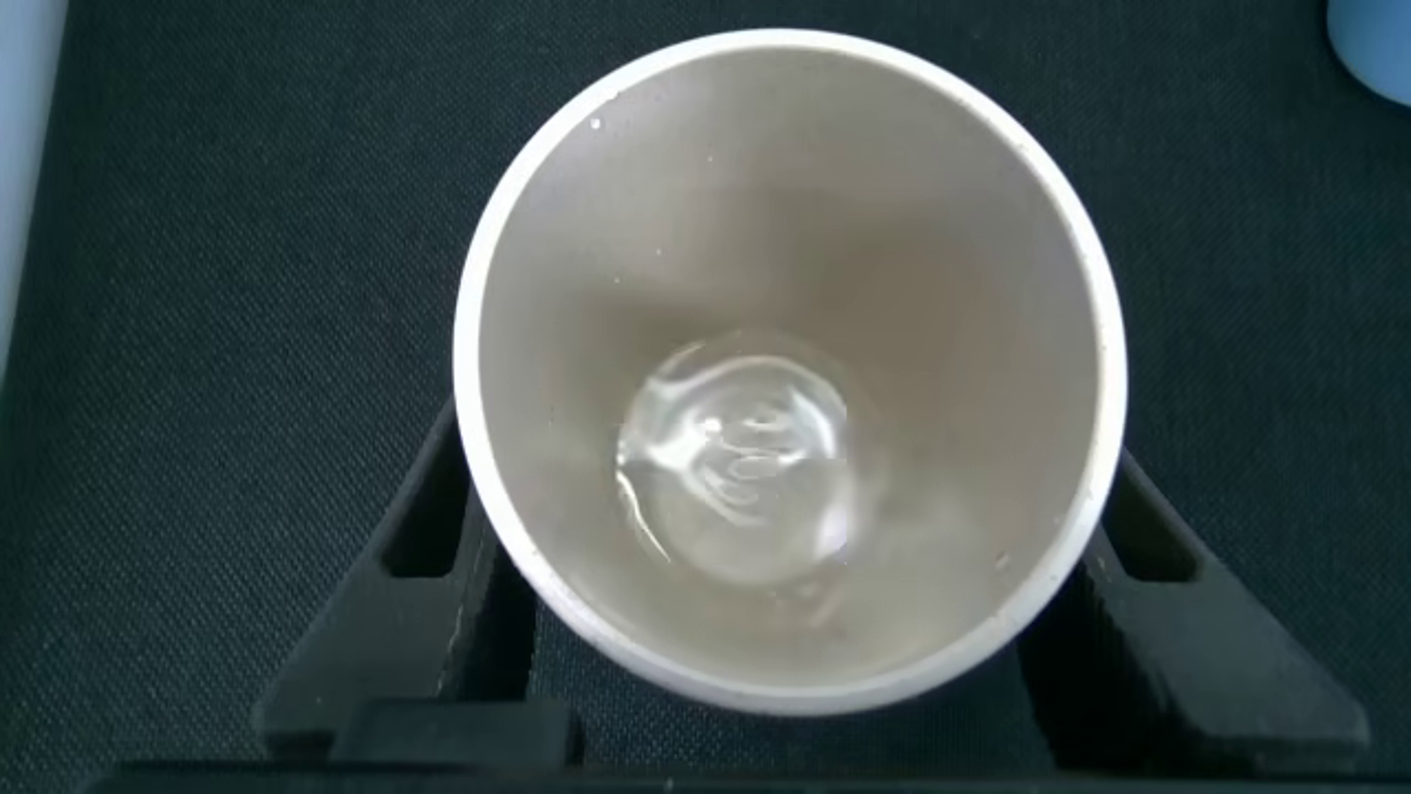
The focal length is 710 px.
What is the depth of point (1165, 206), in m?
0.195
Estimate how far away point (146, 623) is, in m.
0.168
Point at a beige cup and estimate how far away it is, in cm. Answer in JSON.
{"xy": [927, 263], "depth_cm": 10.1}
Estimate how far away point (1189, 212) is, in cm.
19.4
